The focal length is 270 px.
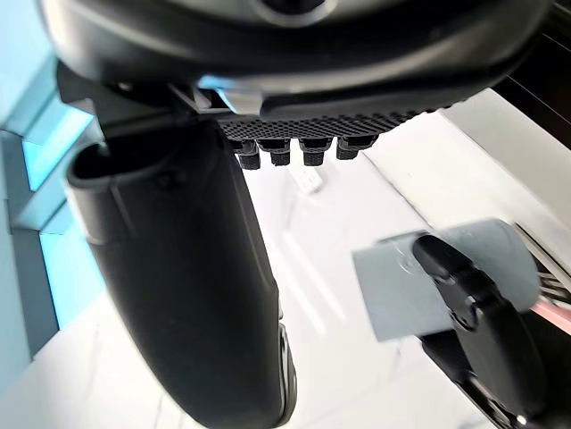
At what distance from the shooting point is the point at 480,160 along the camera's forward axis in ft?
0.729

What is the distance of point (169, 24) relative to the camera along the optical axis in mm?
41

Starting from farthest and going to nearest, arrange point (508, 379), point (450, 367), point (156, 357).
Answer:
1. point (450, 367)
2. point (508, 379)
3. point (156, 357)

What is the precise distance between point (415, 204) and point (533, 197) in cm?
51.5

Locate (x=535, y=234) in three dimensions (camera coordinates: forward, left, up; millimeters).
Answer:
(214, -195, -13)

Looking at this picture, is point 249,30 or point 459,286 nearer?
point 249,30

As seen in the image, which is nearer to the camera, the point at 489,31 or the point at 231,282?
the point at 489,31

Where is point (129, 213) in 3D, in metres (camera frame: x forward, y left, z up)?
(0.050, 0.030, 0.001)

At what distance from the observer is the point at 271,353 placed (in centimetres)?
7.6

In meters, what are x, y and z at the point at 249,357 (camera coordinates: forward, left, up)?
(0.070, 0.011, -0.036)

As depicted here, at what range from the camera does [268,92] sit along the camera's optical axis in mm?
54

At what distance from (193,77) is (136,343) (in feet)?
0.193

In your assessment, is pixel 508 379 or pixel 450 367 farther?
pixel 450 367

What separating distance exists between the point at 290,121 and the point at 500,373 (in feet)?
0.642

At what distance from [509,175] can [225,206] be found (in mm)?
239

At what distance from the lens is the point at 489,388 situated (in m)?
0.177

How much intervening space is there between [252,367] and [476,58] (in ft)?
0.272

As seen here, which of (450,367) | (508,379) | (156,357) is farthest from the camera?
(450,367)

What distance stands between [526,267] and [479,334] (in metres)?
0.066

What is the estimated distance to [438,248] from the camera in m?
0.187

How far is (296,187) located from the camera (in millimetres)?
905

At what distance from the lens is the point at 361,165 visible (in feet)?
2.650

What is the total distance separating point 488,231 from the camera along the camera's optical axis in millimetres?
197
